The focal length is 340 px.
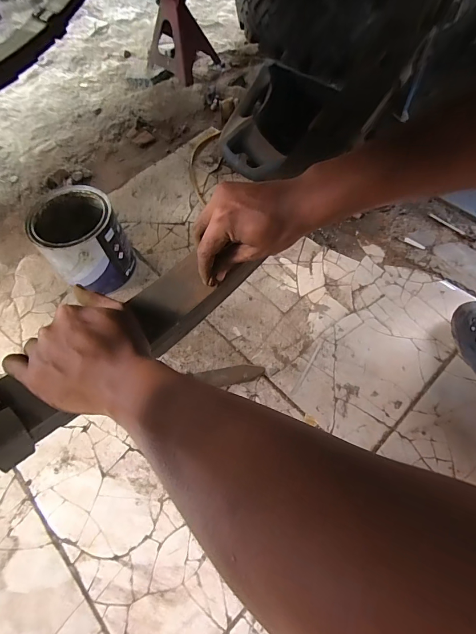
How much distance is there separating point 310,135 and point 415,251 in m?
0.368

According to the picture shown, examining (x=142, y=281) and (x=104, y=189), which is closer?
(x=142, y=281)

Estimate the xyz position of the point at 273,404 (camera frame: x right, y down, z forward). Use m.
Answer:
(0.061, 0.150, 0.576)

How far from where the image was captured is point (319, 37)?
919 millimetres

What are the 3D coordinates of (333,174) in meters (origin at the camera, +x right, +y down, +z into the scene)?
(0.089, -0.134, 0.315)

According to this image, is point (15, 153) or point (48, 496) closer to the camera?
point (48, 496)

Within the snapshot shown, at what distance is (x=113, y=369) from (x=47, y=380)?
0.181 feet

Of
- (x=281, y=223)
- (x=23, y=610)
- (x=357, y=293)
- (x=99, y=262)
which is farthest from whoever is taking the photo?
(x=357, y=293)

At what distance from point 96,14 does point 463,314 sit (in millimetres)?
1636

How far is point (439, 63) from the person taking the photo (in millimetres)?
958

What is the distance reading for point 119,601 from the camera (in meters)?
0.456

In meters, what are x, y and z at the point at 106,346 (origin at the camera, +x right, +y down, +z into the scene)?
(-0.114, 0.025, 0.290)

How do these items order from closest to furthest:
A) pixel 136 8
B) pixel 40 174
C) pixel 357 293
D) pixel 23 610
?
1. pixel 23 610
2. pixel 357 293
3. pixel 40 174
4. pixel 136 8

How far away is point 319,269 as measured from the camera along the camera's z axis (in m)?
0.705

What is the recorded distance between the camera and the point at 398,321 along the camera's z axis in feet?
2.075

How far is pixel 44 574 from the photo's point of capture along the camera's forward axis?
1.537 ft

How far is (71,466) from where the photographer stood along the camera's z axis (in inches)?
21.23

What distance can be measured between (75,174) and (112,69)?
20.55 inches

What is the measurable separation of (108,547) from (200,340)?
1.139 ft

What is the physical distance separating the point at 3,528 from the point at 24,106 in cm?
109.7

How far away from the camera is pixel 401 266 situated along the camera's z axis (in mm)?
701

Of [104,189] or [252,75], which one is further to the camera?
[252,75]

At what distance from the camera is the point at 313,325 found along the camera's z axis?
64.3 centimetres
